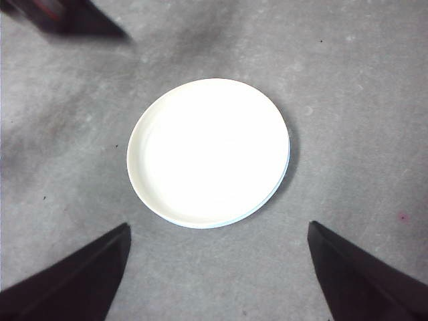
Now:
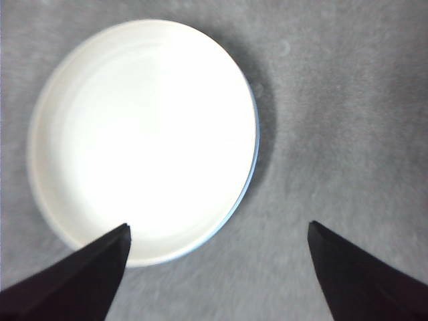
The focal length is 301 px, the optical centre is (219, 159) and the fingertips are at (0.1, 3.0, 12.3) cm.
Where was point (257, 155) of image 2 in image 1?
[286, 171]
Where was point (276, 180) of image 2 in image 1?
[296, 190]
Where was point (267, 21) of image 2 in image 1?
[298, 94]
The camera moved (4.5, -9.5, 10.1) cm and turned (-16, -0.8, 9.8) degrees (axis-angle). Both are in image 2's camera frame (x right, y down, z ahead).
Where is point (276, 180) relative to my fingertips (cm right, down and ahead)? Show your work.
Match in image 1: (296, 190)
Lens distortion: small
Without the rotation = (296, 190) rotated by (16, 0.8, -9.8) degrees = (299, 91)
Parallax in y = 91 - 180 = -89 px
Pixels from centre = 91 - 159 = -68 px
Depth = (focal length × move down - pixels from centre × move ahead) / parallax = (301 × (-9.5) - (-68) × 10.1) / (-89) = (-2859.5 - (-686.8)) / (-89) = -2172.7 / (-89) = 24.4 cm
Right of the camera = (x - centre x) × depth / focal length = (276 - 219) × 24.4 / 301 = 4.6 cm
Down from the camera = (y - centre y) × depth / focal length = (180 - 159) × 24.4 / 301 = 1.7 cm
Offset = (right, down, depth) - fingertips = (4.6, 1.7, 24.4) - (0.1, 3.0, 12.3) = (4.5, -1.3, 12.1) cm
Would closing now pinch that exact spot? no
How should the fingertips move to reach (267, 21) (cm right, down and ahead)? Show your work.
Match in image 1: (298, 94)
Lens distortion: small
Without the rotation = (298, 94) rotated by (16, 0.8, -9.8) degrees = (290, -18)
Parallax in y = -18 - 21 = -39 px
Pixels from centre = -18 - 159 = -177 px
Depth = (focal length × move down - pixels from centre × move ahead) / parallax = (301 × (-9.5) - (-177) × 10.1) / (-39) = (-2859.5 - (-1787.7)) / (-39) = -1071.8 / (-39) = 27.5 cm
Right of the camera = (x - centre x) × depth / focal length = (267 - 219) × 27.5 / 301 = 4.4 cm
Down from the camera = (y - centre y) × depth / focal length = (21 - 159) × 27.5 / 301 = -12.6 cm
Offset = (right, down, depth) - fingertips = (4.4, -12.6, 27.5) - (0.1, 3.0, 12.3) = (4.3, -15.6, 15.2) cm
Would closing now pinch that exact spot? no
